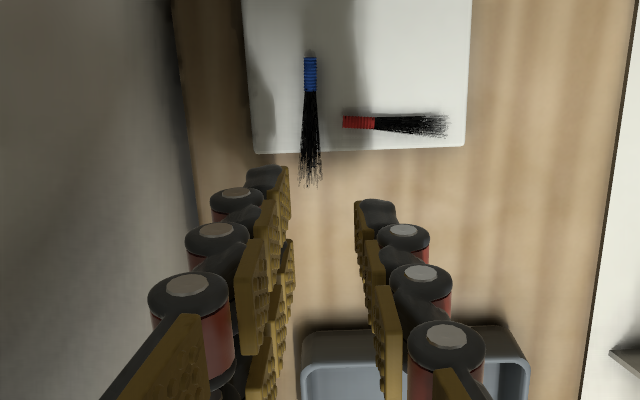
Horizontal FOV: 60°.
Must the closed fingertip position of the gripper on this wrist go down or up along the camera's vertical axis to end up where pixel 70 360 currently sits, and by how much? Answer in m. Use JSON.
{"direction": "down", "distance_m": 0.023}

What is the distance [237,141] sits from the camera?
0.231m

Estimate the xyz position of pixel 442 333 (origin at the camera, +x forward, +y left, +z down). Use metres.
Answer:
(0.107, -0.024, 0.026)

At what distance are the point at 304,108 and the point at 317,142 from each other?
1.4 cm

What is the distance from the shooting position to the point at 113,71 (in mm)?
167

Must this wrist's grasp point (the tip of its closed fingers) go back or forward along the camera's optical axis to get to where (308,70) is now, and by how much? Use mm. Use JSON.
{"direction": "forward", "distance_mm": 36}

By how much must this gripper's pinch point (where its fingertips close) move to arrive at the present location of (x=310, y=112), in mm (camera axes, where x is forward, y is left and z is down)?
(42, 5, -49)

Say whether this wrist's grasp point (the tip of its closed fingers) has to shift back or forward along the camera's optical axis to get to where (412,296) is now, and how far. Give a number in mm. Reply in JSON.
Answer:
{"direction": "back", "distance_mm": 44}

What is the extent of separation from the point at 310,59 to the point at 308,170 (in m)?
0.043

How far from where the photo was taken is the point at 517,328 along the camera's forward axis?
262 millimetres

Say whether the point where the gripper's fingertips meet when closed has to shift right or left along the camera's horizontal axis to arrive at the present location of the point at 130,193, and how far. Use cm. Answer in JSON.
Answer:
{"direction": "left", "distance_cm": 6.2}

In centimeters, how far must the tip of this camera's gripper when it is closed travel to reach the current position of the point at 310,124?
6.3

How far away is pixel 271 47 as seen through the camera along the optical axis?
0.675ft

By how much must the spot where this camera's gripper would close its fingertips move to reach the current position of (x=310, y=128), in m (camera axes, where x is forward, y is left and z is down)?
(0.044, 0.005, -0.043)

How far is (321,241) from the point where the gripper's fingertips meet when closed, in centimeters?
7.8

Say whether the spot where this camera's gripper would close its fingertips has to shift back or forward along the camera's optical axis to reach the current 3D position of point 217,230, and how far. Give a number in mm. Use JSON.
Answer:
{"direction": "back", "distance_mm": 41}

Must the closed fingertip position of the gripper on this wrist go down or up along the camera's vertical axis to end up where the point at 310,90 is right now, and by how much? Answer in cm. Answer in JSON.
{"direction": "up", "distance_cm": 5.7}

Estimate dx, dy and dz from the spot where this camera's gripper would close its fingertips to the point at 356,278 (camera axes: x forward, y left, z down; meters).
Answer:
(0.085, -0.016, 0.020)

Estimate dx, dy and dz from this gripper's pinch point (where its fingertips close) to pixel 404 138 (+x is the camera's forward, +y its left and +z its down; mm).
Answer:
(49, -33, -40)
